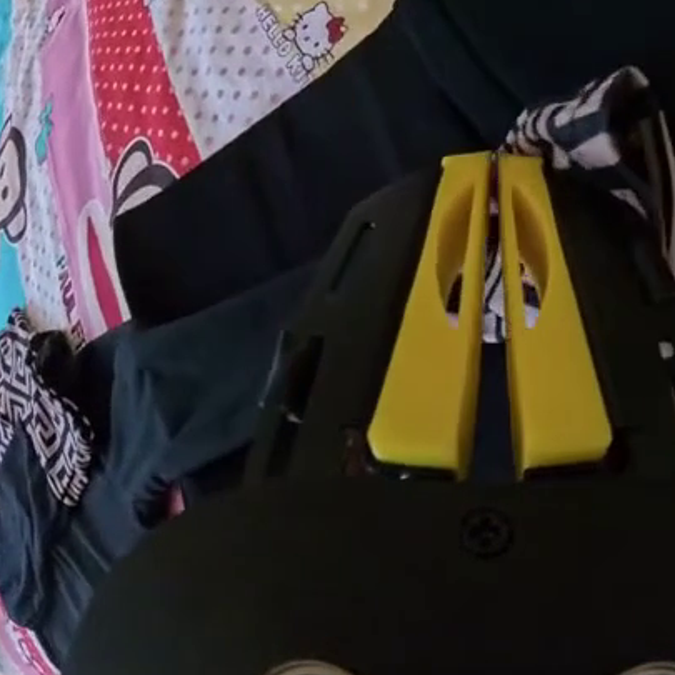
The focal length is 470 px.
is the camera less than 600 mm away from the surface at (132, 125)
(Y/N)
Y

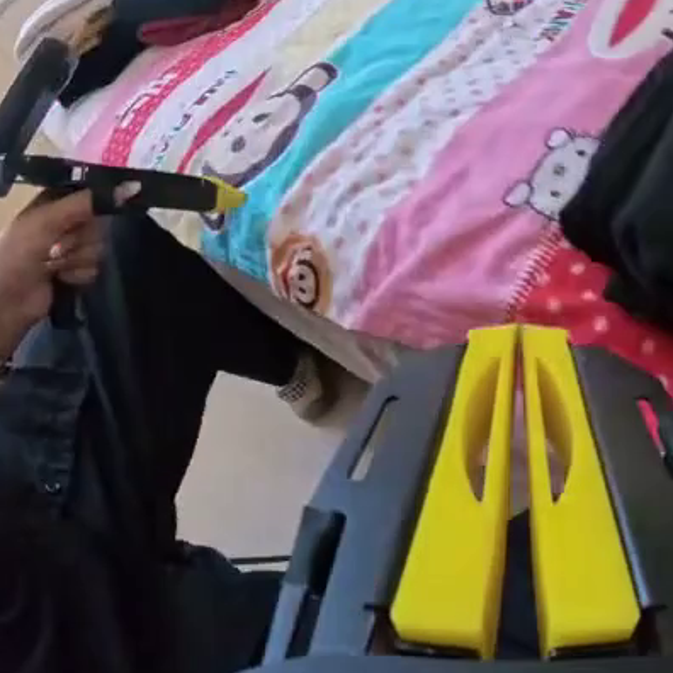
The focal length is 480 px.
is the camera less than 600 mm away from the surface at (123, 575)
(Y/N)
Y

